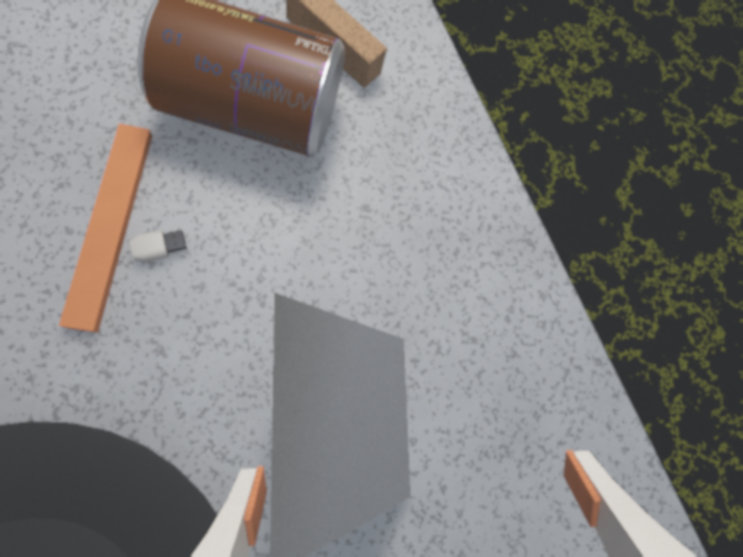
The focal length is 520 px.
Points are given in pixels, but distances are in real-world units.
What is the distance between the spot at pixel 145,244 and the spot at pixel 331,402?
17.1 centimeters
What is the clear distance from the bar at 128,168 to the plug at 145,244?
0.6 centimeters
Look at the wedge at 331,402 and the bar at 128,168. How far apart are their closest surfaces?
10.9 centimeters
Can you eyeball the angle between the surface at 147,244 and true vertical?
89 deg
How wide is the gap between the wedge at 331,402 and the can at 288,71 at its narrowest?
11.3 centimeters
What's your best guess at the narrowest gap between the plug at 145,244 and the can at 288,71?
6.8 centimeters
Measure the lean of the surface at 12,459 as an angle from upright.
80 deg
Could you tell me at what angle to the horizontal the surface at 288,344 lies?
61 deg
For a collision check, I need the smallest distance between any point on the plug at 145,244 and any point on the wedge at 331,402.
8.4 centimeters
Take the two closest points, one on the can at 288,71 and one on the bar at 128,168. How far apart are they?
1.4 centimeters
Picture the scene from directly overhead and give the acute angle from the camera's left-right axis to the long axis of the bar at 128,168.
82 deg
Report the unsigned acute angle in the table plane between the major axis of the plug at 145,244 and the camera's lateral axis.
16 deg
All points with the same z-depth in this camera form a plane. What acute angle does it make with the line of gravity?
74 deg
